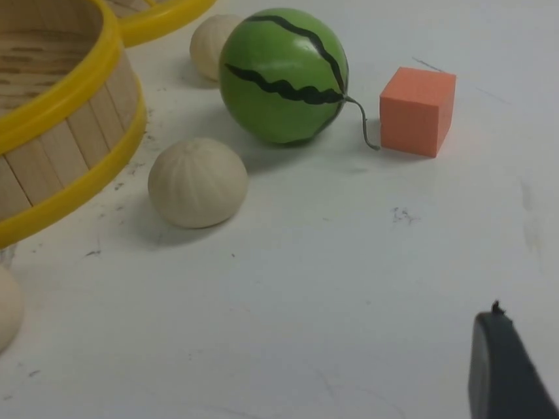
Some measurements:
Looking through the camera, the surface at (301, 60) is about 31.2 centimeters away.
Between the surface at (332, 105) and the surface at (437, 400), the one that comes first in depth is the surface at (437, 400).
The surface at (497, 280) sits 26.4 centimeters from the camera.
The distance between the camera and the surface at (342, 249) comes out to 29.3 centimeters.
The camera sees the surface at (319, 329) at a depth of 25.8 centimeters.
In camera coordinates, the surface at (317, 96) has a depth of 32.0 centimeters.
